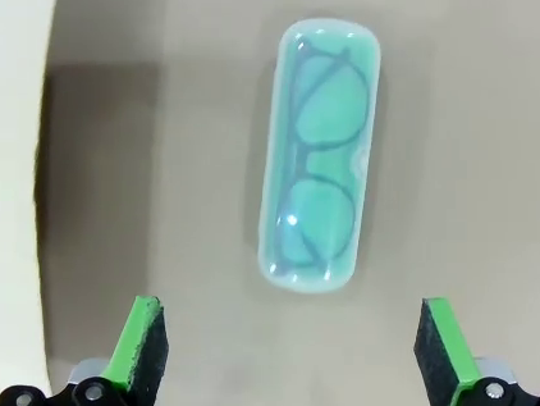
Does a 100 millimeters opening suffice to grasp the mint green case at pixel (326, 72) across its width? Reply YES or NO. YES
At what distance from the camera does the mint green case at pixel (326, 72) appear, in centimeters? 26.4 centimeters
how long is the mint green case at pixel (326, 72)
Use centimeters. 16.9 centimeters
